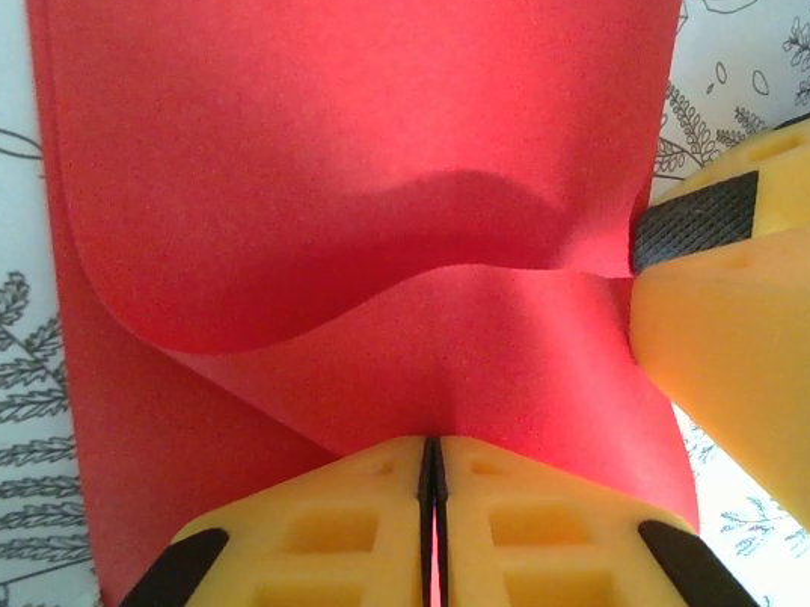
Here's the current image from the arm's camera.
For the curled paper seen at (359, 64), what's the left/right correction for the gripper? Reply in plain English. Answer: The lateral offset of the curled paper seen at (359, 64) from the gripper fingertips is 1.0 cm left.
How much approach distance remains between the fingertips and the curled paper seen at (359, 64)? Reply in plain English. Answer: The curled paper seen at (359, 64) lies ahead of the gripper tips, along the gripper axis, by 1.0 cm.
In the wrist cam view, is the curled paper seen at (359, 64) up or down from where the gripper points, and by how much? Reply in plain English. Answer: To bring the jaws onto the curled paper seen at (359, 64) vertically in the wrist view, the gripper should travel 6.0 cm up.
